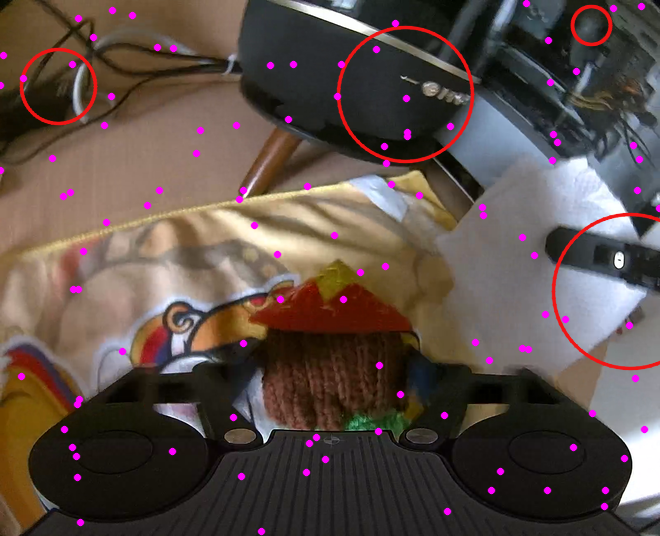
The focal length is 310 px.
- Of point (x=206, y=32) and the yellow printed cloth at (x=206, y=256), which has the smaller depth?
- The yellow printed cloth at (x=206, y=256)
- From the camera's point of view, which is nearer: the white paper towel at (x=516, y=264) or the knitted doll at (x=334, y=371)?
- The knitted doll
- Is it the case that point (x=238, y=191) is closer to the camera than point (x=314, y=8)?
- Nope
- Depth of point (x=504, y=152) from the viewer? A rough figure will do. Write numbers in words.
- Twenty-eight centimetres
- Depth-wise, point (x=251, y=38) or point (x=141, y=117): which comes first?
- Point (x=251, y=38)
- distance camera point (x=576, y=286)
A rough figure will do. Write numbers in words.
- Twelve centimetres
